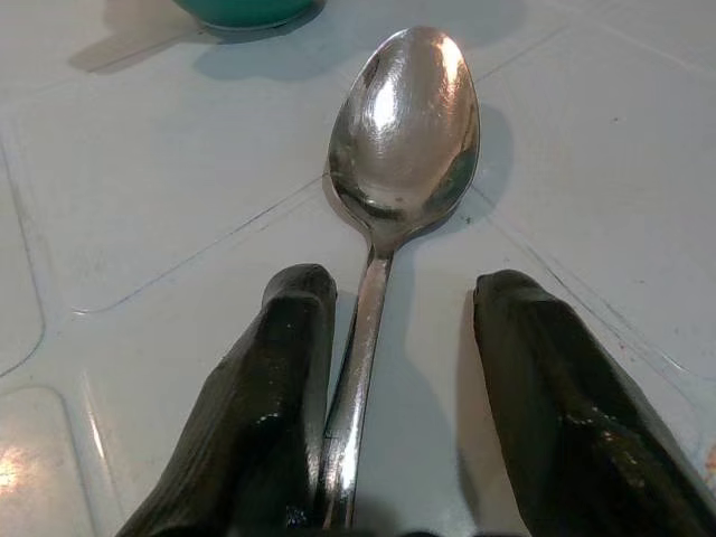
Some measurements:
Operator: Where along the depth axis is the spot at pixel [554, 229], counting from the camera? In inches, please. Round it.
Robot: Its depth is about 5 inches.
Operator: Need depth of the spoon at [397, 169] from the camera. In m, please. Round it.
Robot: Looks like 0.12 metres.
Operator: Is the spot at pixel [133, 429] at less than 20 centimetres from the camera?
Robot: Yep.
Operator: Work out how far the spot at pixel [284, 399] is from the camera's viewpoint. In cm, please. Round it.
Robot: Maybe 6 centimetres.
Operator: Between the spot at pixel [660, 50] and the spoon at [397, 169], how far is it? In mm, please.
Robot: 125 millimetres or so.
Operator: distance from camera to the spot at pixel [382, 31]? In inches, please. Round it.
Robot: About 7 inches from the camera.
